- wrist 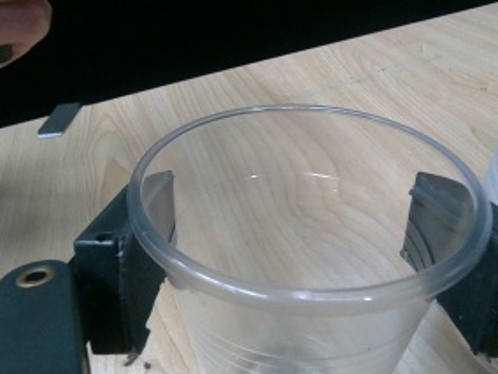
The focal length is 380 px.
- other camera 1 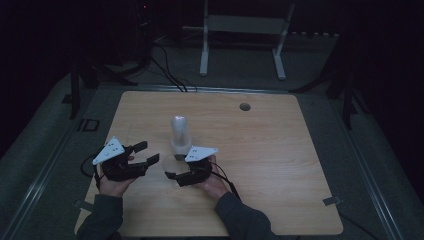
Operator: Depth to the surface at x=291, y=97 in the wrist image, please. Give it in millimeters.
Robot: It's about 307 mm away.
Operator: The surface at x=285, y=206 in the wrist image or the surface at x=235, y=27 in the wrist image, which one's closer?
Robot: The surface at x=285, y=206 in the wrist image is the nearer one.
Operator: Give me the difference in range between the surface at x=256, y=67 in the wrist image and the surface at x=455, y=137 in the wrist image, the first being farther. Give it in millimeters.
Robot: It's 110 mm farther away.
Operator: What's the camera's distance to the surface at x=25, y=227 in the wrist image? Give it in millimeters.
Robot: I'd estimate 225 mm.
